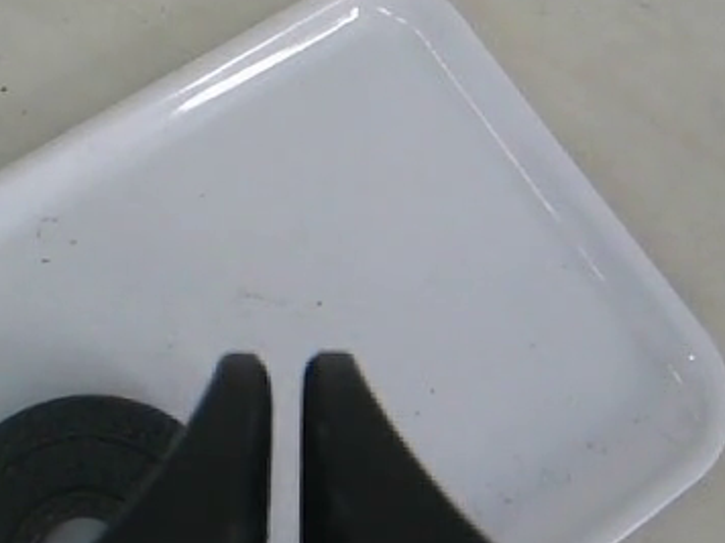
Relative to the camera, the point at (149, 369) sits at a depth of 31.8 centimetres.
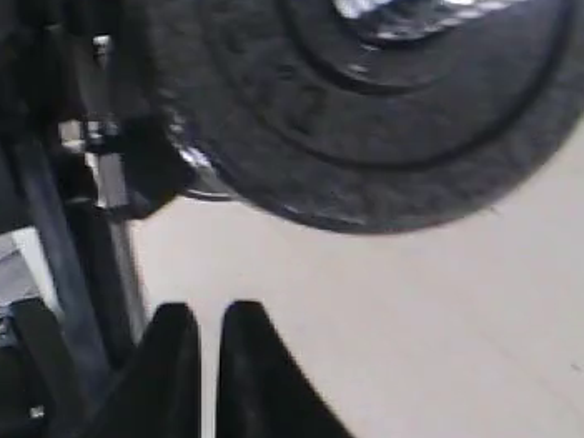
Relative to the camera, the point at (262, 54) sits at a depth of 13.3 centimetres.
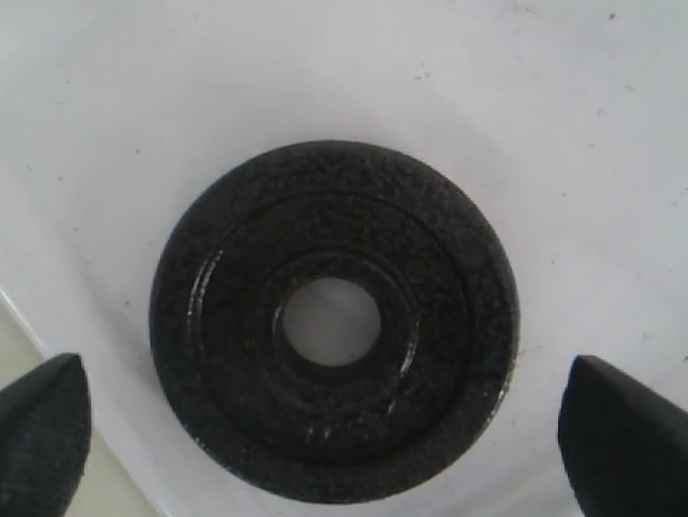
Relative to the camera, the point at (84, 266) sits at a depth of 16.0 centimetres.
